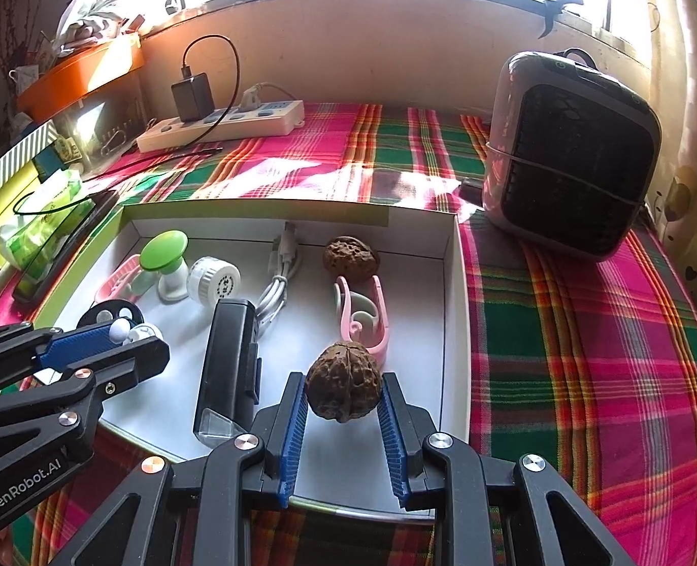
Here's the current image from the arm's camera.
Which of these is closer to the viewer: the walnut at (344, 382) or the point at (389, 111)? The walnut at (344, 382).
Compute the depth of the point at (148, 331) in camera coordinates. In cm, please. 12.8 centimetres.
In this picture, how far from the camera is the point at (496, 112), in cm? 16.2 centimetres.
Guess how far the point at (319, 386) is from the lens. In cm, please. 10.2 centimetres.
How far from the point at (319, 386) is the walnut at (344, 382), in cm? 0.9 centimetres.
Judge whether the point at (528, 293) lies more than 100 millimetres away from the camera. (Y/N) Y.
